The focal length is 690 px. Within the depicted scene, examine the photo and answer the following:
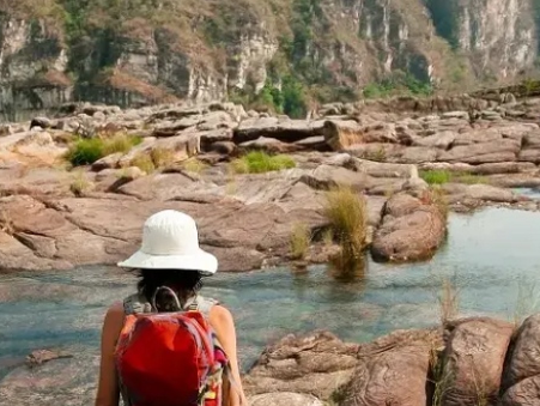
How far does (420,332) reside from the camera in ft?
20.2

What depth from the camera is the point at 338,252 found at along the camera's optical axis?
37.4 ft

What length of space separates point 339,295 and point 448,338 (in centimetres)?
372

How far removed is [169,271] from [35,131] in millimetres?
29115

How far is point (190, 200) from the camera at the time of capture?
44.3 feet

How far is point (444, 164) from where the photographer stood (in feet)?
74.4

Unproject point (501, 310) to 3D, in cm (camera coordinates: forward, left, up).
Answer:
(833, -265, -126)

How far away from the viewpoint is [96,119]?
44.5 metres

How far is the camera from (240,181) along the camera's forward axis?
15687 mm

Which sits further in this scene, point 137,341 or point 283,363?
point 283,363

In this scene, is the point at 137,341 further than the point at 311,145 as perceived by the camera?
No

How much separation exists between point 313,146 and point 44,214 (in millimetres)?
12732

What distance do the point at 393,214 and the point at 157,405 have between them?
1080 cm

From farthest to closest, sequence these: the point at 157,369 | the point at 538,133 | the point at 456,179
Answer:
the point at 538,133 > the point at 456,179 > the point at 157,369

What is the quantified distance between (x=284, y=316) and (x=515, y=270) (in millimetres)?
3795

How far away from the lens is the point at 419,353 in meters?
5.58

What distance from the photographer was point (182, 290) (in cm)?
267

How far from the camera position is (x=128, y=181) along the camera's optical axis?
51.4 ft

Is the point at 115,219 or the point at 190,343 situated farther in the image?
the point at 115,219

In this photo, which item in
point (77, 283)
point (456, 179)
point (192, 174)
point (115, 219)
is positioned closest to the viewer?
point (77, 283)

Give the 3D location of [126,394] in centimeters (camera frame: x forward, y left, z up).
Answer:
(252, 54, -71)

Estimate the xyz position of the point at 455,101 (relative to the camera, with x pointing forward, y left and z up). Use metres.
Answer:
(54.20, -13.78, 7.61)

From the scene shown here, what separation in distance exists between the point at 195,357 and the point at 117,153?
18865mm
